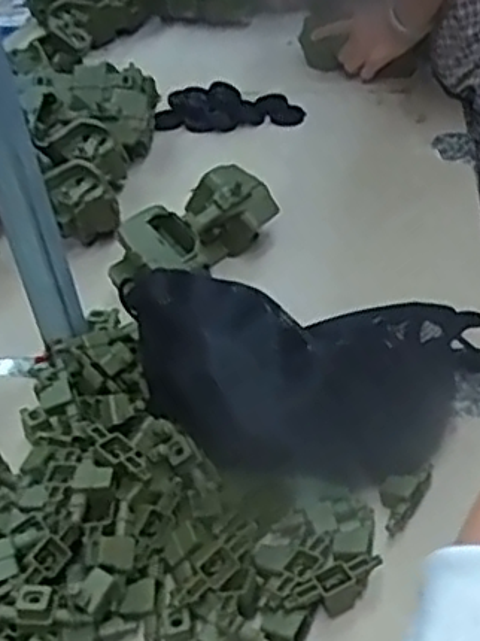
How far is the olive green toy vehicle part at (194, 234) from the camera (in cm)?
87.2
